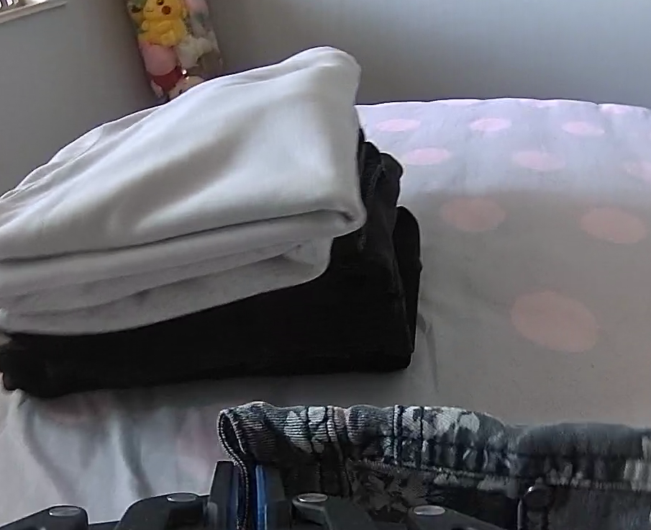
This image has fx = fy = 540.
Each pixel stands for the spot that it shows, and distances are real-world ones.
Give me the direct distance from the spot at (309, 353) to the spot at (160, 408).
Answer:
~0.4 ft
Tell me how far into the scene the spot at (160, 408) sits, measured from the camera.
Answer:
~1.2 ft
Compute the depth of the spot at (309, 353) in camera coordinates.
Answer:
~1.1 ft
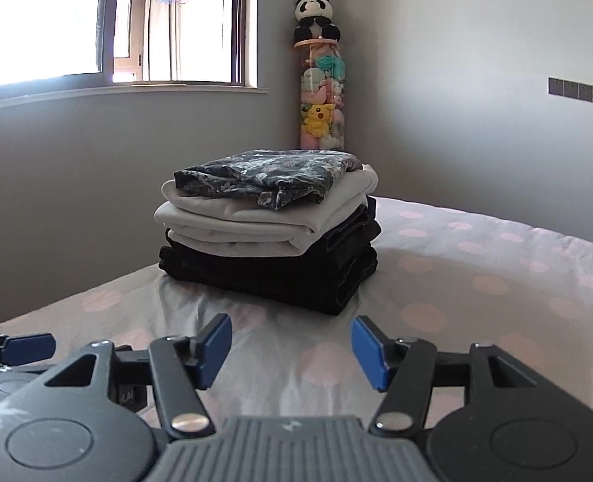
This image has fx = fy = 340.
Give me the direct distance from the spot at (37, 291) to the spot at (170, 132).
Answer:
~2.9 ft
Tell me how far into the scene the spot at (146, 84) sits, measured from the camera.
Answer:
~4.3 ft
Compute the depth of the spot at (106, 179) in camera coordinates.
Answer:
~4.0 ft
